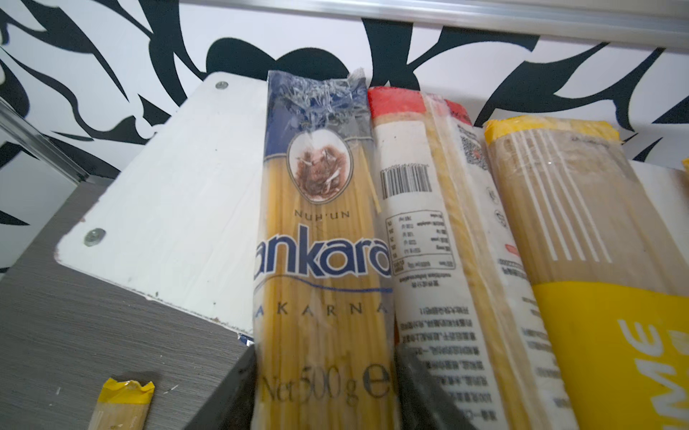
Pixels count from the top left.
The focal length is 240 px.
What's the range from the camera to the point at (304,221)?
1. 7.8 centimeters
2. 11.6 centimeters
2.
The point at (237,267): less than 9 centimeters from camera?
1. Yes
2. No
2.
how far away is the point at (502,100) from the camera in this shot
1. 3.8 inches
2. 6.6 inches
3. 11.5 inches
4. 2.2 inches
3.
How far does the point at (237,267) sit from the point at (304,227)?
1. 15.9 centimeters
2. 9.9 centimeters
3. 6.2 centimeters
3.
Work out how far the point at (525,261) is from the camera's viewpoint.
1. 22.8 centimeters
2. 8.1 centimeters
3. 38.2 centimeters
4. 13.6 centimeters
4.
